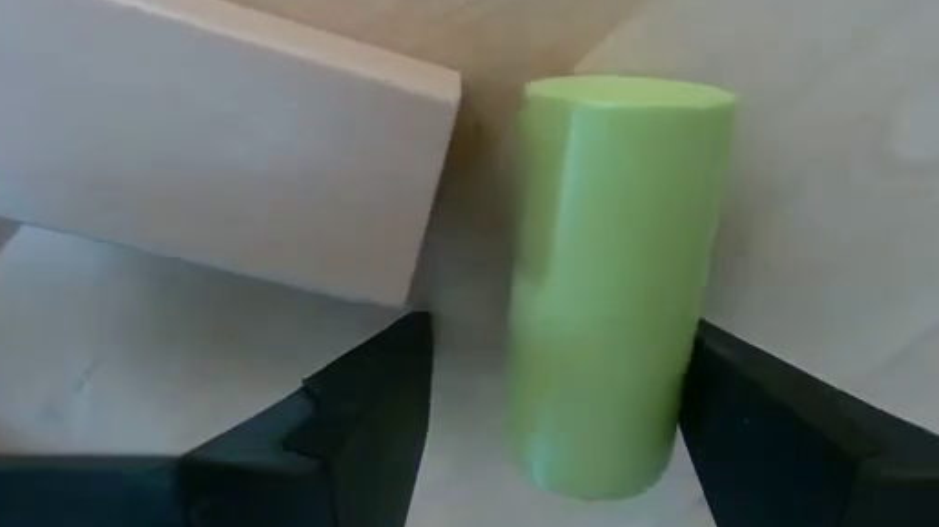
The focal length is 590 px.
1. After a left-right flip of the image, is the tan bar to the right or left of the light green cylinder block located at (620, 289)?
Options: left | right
right
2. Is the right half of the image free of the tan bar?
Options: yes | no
yes
